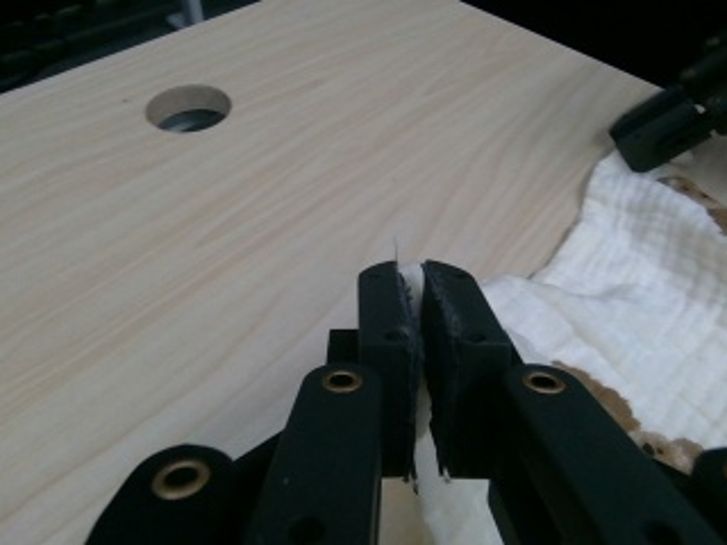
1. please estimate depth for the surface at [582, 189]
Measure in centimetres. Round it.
27
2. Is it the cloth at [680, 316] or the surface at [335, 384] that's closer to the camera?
surface at [335, 384]
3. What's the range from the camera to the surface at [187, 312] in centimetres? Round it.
21
